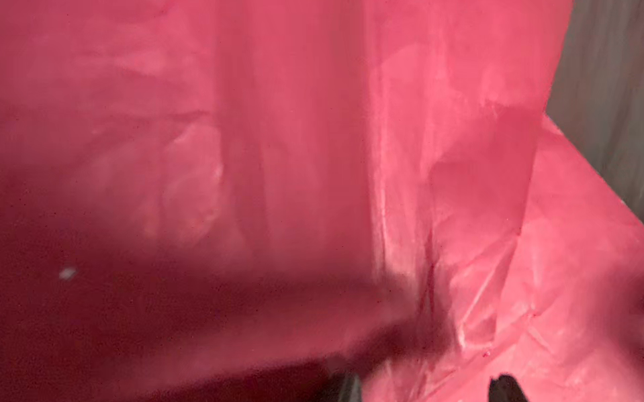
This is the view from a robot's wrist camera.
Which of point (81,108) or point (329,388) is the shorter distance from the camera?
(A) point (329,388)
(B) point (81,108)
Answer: B
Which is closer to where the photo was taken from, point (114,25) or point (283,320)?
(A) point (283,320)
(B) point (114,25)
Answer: B
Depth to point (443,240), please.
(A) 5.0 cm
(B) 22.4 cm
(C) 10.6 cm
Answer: C
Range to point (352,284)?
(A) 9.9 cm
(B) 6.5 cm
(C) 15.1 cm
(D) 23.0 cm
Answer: A
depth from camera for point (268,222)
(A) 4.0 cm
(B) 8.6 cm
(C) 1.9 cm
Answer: B
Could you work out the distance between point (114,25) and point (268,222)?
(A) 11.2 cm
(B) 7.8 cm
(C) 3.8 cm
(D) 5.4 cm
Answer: C
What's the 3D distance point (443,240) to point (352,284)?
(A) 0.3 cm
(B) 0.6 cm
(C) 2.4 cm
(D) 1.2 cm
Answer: C
